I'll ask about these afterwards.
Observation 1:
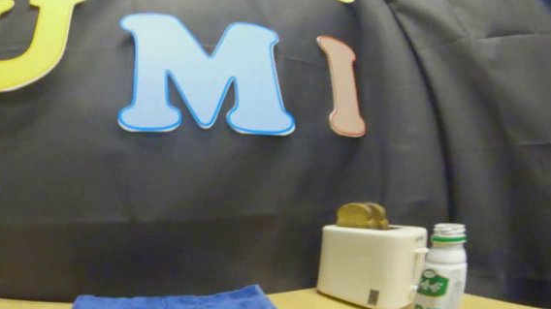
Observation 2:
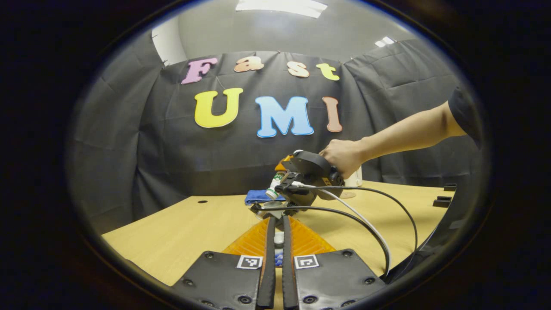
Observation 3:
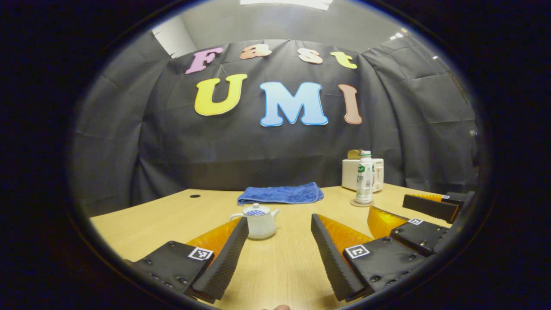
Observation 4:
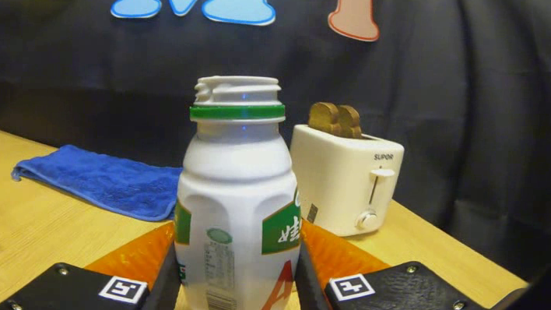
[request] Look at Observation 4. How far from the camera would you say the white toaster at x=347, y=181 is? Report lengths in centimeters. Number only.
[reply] 32.0
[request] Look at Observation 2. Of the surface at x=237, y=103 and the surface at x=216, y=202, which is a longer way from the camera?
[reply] surface at x=237, y=103
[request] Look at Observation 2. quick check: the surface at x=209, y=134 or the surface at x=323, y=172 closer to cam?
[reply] surface at x=323, y=172
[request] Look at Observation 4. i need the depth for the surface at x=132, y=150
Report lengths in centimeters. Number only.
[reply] 46.1
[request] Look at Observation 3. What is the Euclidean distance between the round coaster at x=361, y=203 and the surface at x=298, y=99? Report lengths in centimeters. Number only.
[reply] 68.9
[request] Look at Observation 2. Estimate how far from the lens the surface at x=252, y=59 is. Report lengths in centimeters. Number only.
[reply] 93.3
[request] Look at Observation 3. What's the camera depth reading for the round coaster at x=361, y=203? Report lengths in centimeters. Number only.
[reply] 40.5
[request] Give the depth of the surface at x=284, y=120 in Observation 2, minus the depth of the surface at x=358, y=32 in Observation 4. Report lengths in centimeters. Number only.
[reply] 40.6
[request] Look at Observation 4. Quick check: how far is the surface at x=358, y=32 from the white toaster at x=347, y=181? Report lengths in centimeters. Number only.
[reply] 39.1
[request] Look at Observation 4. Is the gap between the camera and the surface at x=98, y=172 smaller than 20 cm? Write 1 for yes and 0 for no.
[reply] 0
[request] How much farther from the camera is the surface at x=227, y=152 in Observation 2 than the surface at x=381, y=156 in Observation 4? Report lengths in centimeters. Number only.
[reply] 50.2
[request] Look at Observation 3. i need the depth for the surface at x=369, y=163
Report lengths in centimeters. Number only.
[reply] 41.5
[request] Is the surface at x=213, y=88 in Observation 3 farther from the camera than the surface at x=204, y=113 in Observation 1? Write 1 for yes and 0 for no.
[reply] 1
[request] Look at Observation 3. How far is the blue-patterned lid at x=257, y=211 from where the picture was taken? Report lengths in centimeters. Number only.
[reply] 27.9
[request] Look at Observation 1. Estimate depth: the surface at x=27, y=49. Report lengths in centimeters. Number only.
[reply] 48.2
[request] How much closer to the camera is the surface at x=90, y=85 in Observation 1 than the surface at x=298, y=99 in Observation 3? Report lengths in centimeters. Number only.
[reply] 19.5
